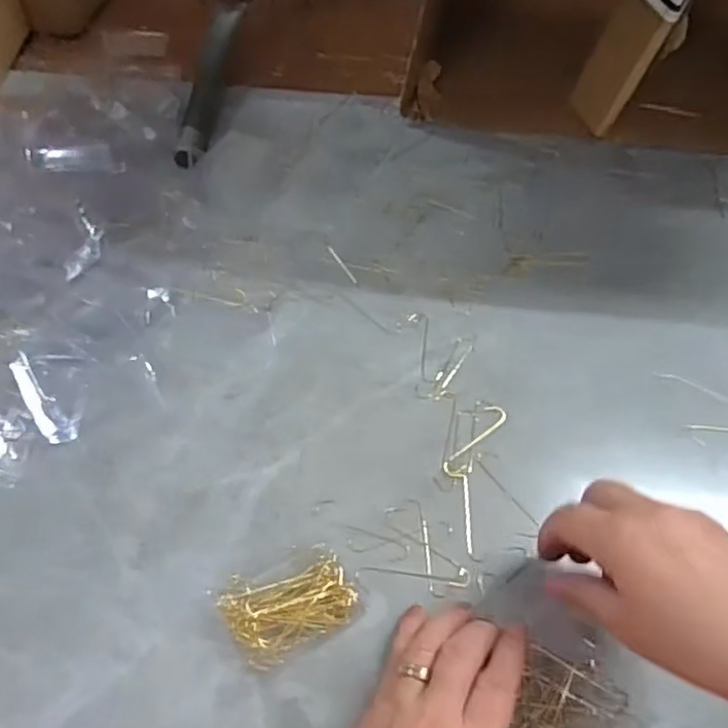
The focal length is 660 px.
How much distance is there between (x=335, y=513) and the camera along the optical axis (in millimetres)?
406

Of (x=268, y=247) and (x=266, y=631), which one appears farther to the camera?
(x=268, y=247)

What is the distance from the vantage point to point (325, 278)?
20.84 inches

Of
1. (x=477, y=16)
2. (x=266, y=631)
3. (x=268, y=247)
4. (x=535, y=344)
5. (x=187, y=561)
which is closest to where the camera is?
(x=266, y=631)

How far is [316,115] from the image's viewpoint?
0.651m

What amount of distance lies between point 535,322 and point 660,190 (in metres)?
0.190

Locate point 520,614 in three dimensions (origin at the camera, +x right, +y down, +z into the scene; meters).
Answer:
(0.087, 0.144, 0.372)

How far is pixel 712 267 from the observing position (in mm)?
548

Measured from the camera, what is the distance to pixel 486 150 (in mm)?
627

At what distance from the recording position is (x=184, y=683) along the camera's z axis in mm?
346

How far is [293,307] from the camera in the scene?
50.7 cm

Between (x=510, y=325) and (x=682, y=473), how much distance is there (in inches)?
6.04

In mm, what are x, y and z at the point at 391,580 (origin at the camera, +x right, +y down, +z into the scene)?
(15, 130, 383)

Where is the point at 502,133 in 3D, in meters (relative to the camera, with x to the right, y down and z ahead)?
(0.124, -0.208, 0.642)

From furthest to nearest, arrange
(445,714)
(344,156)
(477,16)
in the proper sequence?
(477,16) > (344,156) > (445,714)

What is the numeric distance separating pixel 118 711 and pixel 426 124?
1.787 feet

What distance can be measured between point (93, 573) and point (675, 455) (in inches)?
14.88

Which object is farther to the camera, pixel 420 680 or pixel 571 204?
pixel 571 204

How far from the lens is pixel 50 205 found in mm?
514

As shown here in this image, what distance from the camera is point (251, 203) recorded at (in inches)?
22.61

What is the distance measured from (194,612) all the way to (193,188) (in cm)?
35.6

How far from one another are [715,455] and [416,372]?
200 mm

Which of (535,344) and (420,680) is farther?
(535,344)
